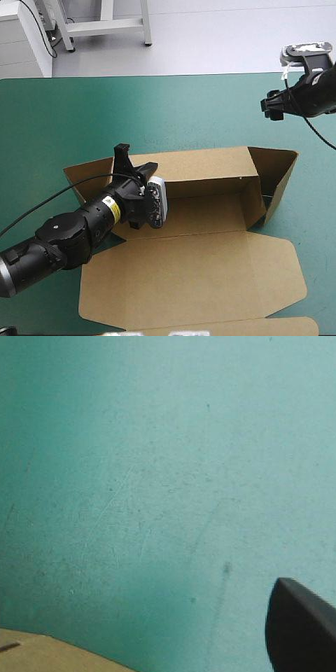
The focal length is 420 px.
[INFO] the point at x=144, y=370 depth: 15.4 inches
[INFO] line length the point at x=107, y=483 to the point at x=144, y=370: 4.4 inches
[INFO] depth of the point at x=107, y=483: 14.6 inches
[INFO] the point at x=235, y=386–the point at x=25, y=468 distance: 8.0 inches
[INFO] the point at x=27, y=407 depth value: 15.0 inches
